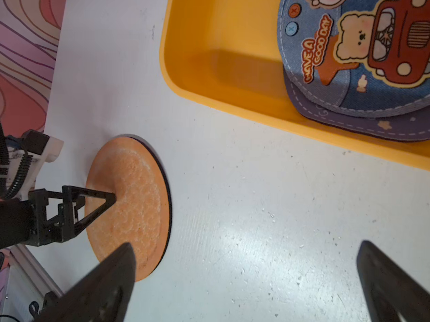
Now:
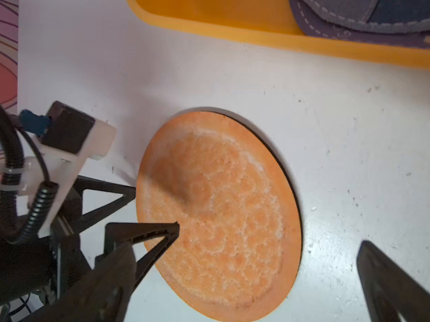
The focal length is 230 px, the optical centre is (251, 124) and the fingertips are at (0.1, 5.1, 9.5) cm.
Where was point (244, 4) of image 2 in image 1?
[250, 79]
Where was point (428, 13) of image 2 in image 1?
[380, 106]
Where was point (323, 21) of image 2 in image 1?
[309, 101]
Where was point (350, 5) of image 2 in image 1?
[328, 93]
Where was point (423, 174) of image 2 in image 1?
[385, 221]
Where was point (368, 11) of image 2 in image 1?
[339, 99]
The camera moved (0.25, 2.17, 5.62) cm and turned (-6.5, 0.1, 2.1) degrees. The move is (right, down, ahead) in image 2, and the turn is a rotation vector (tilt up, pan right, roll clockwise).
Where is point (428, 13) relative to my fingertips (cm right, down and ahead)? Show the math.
Match in image 1: (380, 106)
Lens distortion: small, but non-square pixels can throw off triangulation
Estimated depth ≈ 13.9 cm
Right of the camera ≈ 10.8 cm
Down from the camera ≈ -6.3 cm
Offset = (right, down, depth) − fingertips = (10.8, -6.3, 13.9) − (0.1, 5.1, 9.5) = (10.7, -11.4, 4.4) cm
If I closed now, would that point be between the fingertips? no
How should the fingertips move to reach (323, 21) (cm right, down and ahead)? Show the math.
Match in image 1: (309, 101)
Lens distortion: small, but non-square pixels can throw off triangulation
Estimated depth ≈ 17.4 cm
Right of the camera ≈ 5.5 cm
Down from the camera ≈ -7.3 cm
Offset = (right, down, depth) − fingertips = (5.5, -7.3, 17.4) − (0.1, 5.1, 9.5) = (5.4, -12.4, 7.9) cm
If I closed now, would that point be between the fingertips? no
